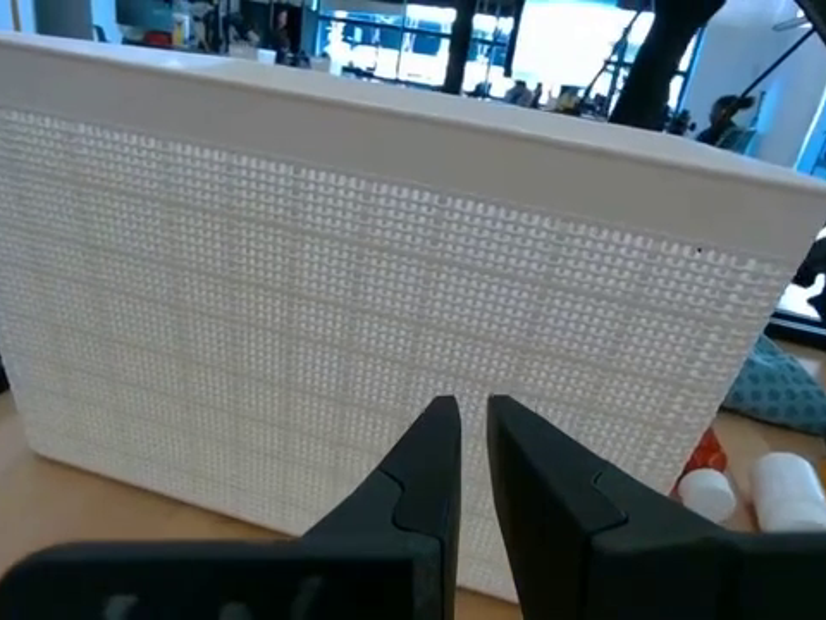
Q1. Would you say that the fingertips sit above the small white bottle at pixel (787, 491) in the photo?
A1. yes

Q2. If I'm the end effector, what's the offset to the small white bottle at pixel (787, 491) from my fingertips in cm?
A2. 22.0 to the right, 16.5 down and 18.9 forward

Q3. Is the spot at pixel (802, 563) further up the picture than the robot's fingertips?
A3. no

